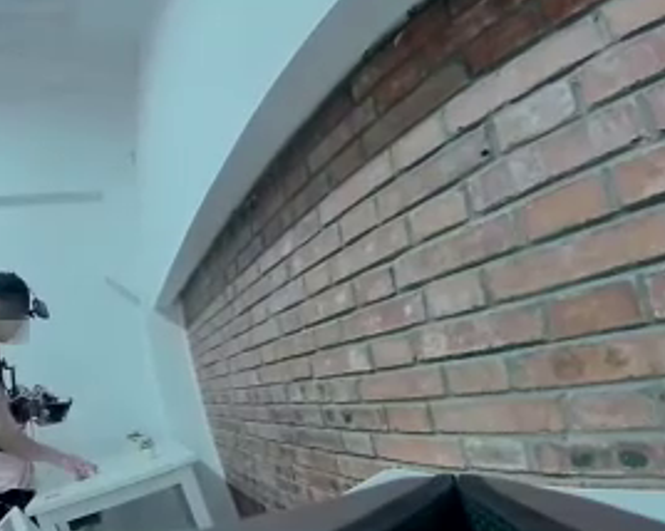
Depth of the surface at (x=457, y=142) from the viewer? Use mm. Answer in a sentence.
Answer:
The surface at (x=457, y=142) sits about 473 millimetres away.
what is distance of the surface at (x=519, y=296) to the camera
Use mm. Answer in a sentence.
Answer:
It's roughly 400 millimetres from the lens.
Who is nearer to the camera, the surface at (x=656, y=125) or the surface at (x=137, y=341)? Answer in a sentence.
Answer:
It's the surface at (x=656, y=125).
